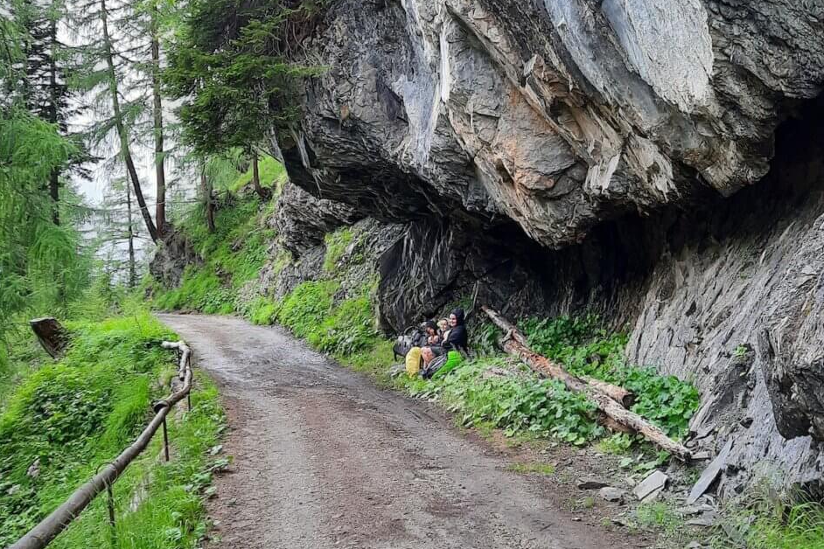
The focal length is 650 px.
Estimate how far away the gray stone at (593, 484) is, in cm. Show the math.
Endpoints: (576, 485), (609, 485)
Actual size ≈ 36.6 cm
Size in pixels = 609 - 576 = 33 px
Distance from the camera = focal length * actual size / size in pixels = 650 * 36.6 / 33 = 720.9 cm
